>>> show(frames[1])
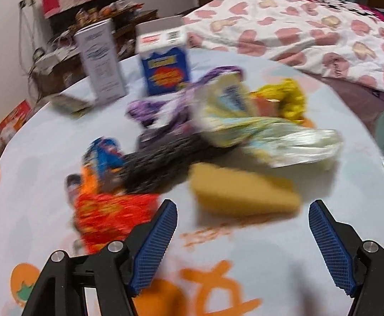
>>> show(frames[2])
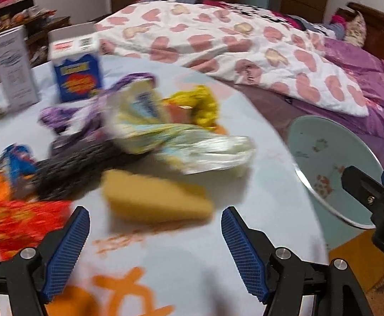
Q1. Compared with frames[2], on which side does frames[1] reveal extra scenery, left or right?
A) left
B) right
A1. A

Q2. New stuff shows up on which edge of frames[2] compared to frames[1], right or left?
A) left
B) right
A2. B

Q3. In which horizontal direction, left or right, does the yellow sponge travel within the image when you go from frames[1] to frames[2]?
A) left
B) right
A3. A

